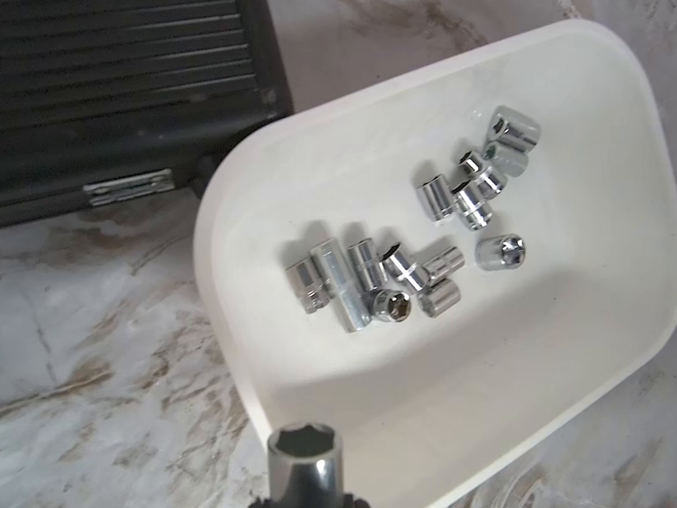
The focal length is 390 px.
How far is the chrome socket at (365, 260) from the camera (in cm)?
20.3
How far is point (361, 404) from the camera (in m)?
0.224
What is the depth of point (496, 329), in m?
0.247
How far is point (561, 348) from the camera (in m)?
0.226
